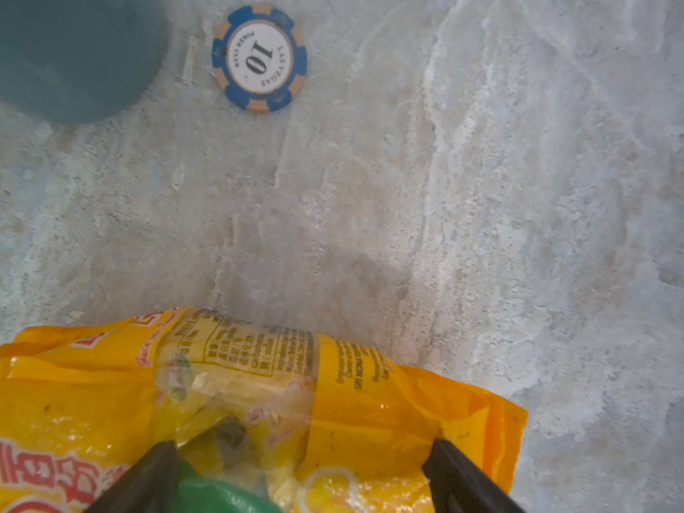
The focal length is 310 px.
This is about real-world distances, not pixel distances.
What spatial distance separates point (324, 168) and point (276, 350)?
81 mm

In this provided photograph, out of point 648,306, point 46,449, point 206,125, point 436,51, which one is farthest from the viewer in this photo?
point 648,306

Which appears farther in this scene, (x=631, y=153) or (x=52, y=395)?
(x=631, y=153)

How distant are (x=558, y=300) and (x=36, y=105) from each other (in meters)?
0.23

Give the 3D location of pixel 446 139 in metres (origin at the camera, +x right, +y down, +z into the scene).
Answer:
(0.046, -0.049, 0.153)

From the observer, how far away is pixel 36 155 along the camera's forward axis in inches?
4.64

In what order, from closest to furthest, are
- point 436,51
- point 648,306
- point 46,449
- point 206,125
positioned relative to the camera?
point 46,449 → point 206,125 → point 436,51 → point 648,306

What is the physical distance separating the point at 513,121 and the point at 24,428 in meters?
0.21

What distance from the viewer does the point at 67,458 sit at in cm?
6.9

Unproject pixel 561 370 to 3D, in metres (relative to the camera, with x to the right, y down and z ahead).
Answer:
(0.105, 0.053, 0.163)

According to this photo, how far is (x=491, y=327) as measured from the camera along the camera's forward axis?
15.6 cm

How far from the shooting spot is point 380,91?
0.15 meters

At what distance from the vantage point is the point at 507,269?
158mm

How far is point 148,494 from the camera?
6.5 centimetres

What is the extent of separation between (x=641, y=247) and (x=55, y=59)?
24.9 cm

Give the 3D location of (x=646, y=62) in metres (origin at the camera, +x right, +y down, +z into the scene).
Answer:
(0.140, -0.084, 0.172)

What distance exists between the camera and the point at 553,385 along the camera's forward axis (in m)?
0.16

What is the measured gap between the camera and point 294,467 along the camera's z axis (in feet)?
0.26

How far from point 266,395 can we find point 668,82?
0.739ft

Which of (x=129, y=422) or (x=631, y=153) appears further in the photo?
(x=631, y=153)

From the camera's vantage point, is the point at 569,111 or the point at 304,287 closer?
the point at 304,287

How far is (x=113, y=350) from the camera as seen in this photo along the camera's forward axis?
0.08m

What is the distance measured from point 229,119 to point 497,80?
122 millimetres
